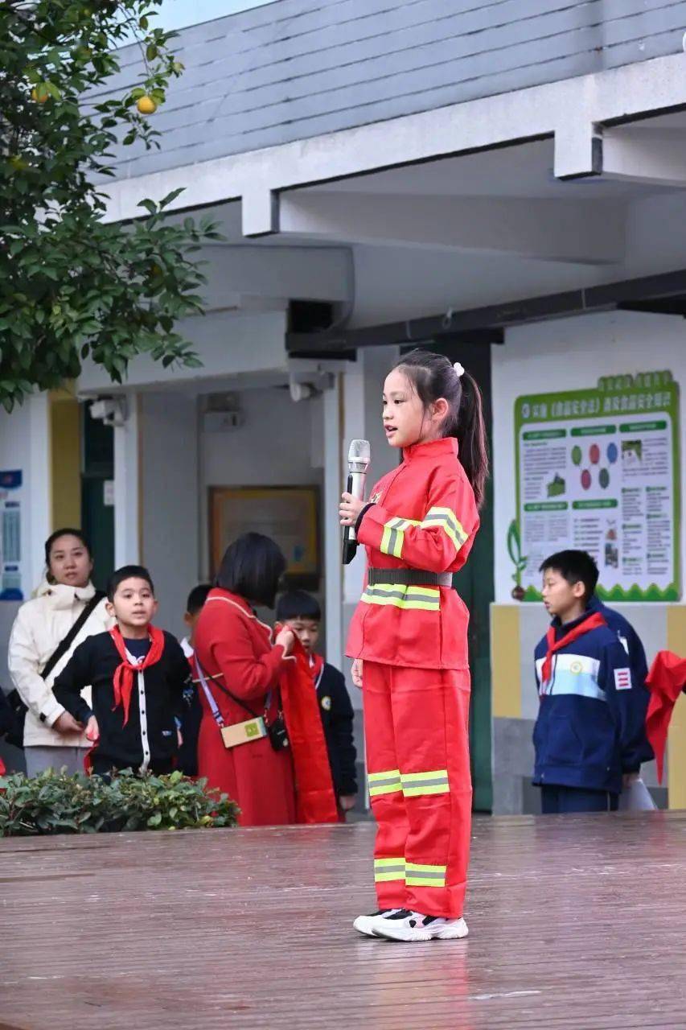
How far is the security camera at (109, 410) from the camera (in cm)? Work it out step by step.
Opposite edges: (89, 412), (126, 412)
Physical size ≈ 29.7 cm
Size in the image = 126 - 89 = 37 px
Focal length ≈ 3280 px
Depth = focal length · physical size / size in the image = 3280 · 29.7 / 37 = 2632.9 cm
